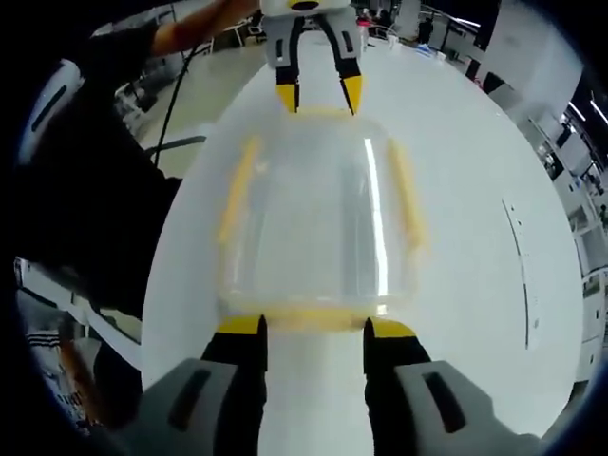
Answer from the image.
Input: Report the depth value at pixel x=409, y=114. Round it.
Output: roughly 0.35m
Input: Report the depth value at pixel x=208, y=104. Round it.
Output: roughly 1.38m
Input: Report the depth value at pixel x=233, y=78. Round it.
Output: roughly 1.66m
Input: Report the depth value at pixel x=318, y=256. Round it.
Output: roughly 0.21m
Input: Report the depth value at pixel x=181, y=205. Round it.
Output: roughly 0.23m
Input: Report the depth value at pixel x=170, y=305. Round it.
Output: roughly 0.18m
